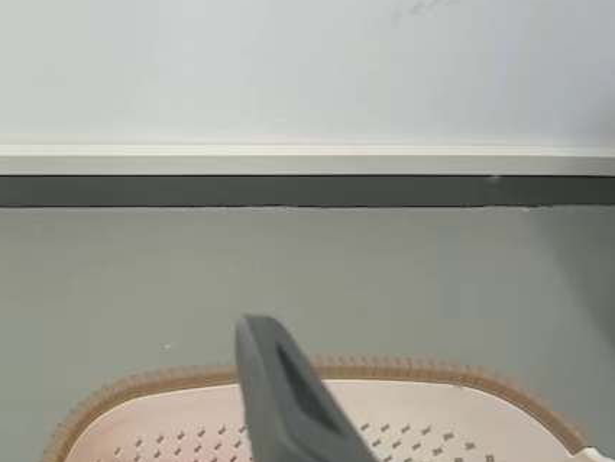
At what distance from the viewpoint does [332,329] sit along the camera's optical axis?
61.4 centimetres

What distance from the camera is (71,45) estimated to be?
0.55 meters

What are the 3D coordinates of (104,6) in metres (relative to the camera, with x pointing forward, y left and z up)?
(0.540, 0.149, 0.171)

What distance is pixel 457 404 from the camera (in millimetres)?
426

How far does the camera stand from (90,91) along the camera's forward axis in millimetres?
583

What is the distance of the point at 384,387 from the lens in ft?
1.35

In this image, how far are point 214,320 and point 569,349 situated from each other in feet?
0.99

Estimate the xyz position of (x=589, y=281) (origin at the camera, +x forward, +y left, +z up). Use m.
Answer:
(0.750, -0.254, -0.052)

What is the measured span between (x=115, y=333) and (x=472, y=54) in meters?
0.38

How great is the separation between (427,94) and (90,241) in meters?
0.32

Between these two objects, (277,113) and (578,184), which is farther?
(578,184)

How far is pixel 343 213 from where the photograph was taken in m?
0.73

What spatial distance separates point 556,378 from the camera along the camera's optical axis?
0.65 meters

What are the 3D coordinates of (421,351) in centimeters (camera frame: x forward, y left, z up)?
(62.4, -9.2, -10.1)

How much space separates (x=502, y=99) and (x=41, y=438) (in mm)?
500

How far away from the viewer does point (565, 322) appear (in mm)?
701

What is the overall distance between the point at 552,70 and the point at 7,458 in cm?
56.1

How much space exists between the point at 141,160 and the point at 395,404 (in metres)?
0.33

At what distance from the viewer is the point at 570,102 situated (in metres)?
0.74

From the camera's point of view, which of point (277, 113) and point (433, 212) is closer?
point (277, 113)
